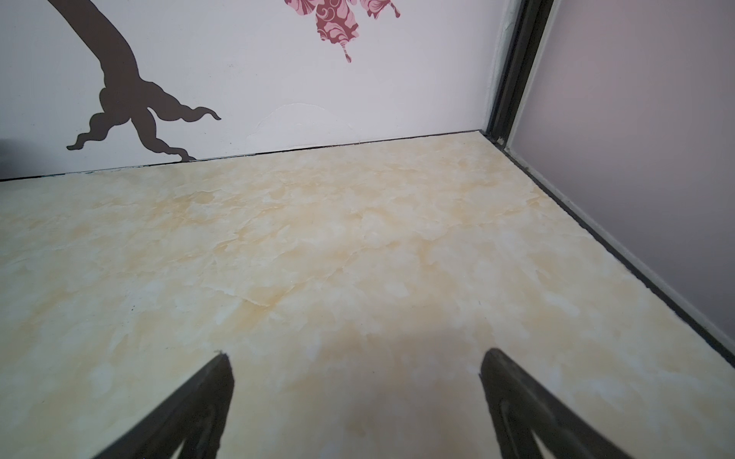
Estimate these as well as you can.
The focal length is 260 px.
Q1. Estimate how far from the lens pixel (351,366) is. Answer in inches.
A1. 7.2

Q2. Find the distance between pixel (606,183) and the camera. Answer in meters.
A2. 0.307

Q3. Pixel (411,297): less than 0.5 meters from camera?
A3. Yep.

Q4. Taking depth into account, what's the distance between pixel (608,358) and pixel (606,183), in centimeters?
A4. 22.2

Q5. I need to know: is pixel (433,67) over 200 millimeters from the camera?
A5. Yep.

